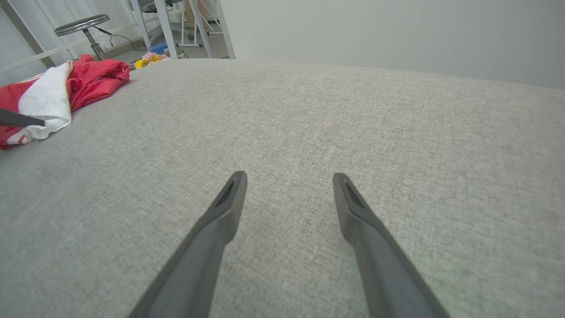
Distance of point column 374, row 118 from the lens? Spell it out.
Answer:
Sixteen centimetres.
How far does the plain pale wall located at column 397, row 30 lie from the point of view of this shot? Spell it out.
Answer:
Forty-one centimetres.
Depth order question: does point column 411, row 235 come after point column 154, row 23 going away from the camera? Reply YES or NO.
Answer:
NO.
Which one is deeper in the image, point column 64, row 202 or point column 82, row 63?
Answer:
Point column 82, row 63.
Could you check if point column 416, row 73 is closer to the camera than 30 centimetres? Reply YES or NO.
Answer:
YES.
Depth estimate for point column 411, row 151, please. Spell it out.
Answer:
Thirteen centimetres.
